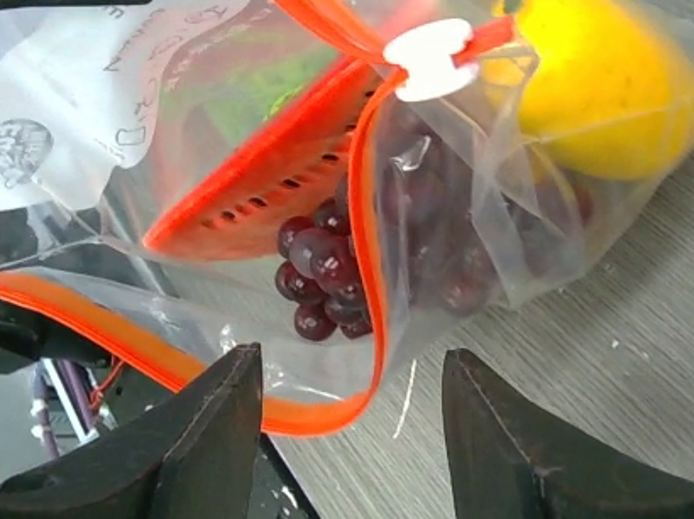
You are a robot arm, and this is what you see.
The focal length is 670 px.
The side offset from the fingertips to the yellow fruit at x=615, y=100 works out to 8.4 cm to the right.
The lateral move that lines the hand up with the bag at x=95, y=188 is 7.8 cm to the left.
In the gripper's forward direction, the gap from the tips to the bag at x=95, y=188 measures 6.8 cm.
